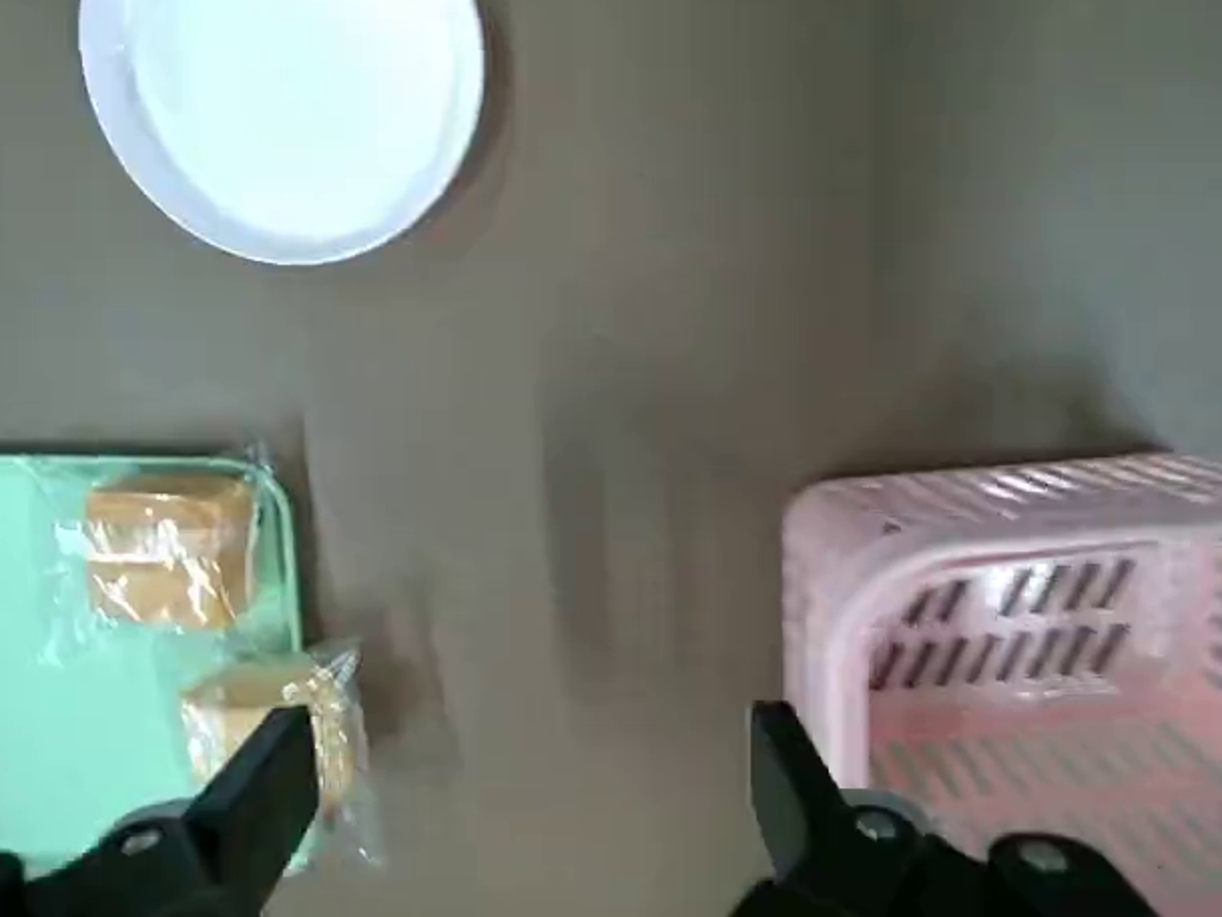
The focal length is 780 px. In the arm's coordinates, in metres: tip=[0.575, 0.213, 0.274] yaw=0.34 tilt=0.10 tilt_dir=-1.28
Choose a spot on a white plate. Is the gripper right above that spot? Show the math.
White plate: pixel (283, 95)
Going straight down, the gripper lands at: (570, 431)
Gap right in the picture ≈ -0.137 m
Gap up in the picture ≈ 0.170 m
Picture right, in the arm's axes = (cos(yaw), sin(yaw)) = (cos(0.34), sin(0.34)) = (0.943, 0.333)
Picture up, in the arm's axes = (-sin(yaw), cos(yaw)) = (-0.333, 0.943)
Move = gap right × picture right + gap up × picture up = -0.137 × (0.943, 0.333) + 0.170 × (-0.333, 0.943) = (-0.186, 0.115) m
New position = tip + move = (0.575, 0.213) + (-0.186, 0.115) = (0.389, 0.328) m
Length of the move = √((-0.186)² + 0.115²) = 0.219 m
Lined up (within 0.02 m)? 0.219 ≥ 0.02, so no
